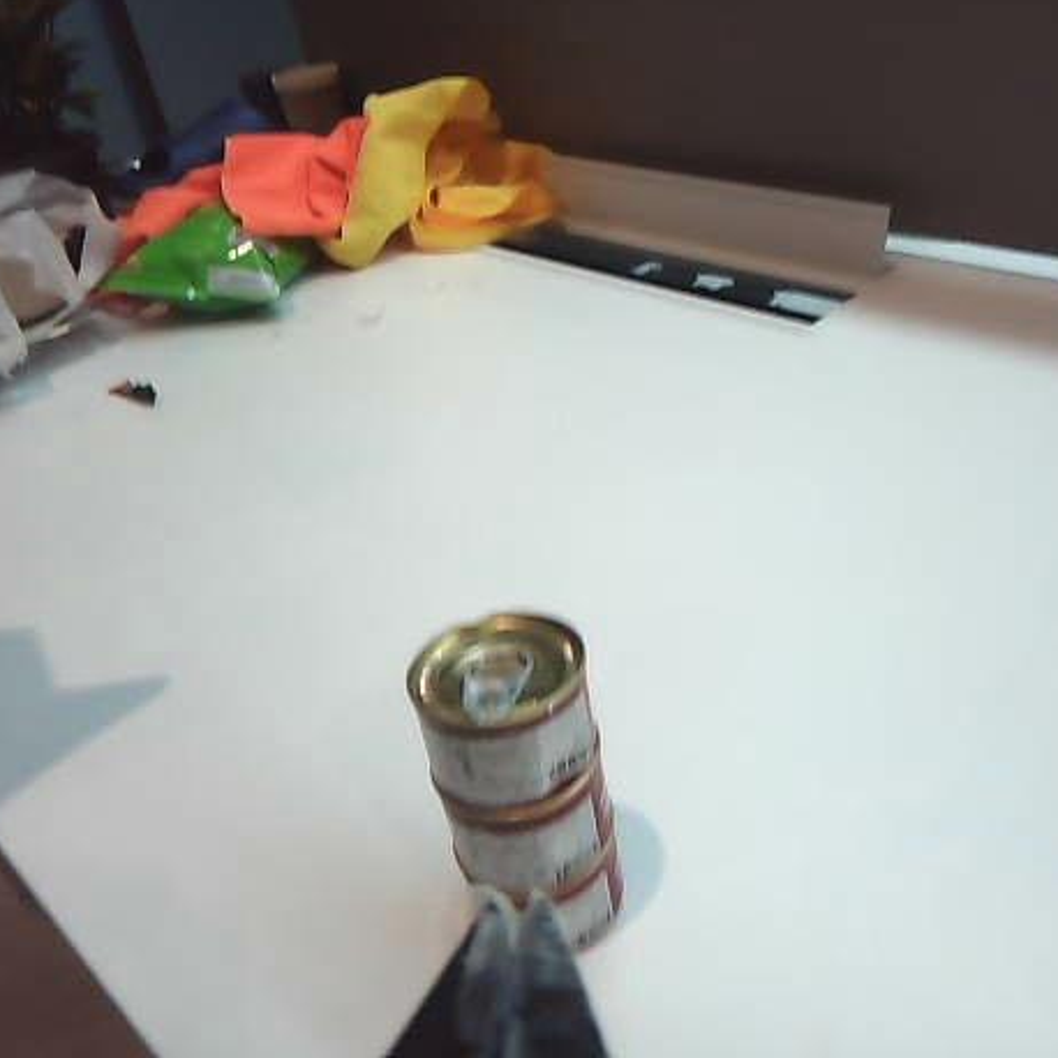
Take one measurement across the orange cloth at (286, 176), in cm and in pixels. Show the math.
Real span: about 10.9 cm
Opposite edges: (222, 176), (352, 176)
Apparent span = 352 - 222 = 130 px
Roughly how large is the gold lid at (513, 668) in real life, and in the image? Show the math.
Real span: about 5.3 cm
Opposite edges: (410, 694), (582, 651)
Apparent span = sqrt((582 - 410)^2 + (694 - 651)^2) = 177 px
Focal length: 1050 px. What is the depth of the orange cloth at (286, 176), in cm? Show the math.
Distance from the camera = focal length * real span / apparent span = 1050 * 10.9 / 130 = 88.0 cm
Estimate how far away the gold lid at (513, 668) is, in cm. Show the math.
Distance from the camera = focal length * real span / apparent span = 1050 * 5.3 / 177 = 31.4 cm
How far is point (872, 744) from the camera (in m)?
0.415
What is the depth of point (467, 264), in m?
0.916
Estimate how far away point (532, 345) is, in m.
0.764
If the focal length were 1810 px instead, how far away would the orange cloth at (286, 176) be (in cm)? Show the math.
Distance from the camera = focal length * real span / apparent span = 1810 * 10.9 / 130 = 151.8 cm
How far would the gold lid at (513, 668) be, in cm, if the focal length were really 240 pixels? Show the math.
Distance from the camera = focal length * real span / apparent span = 240 * 5.3 / 177 = 7.2 cm
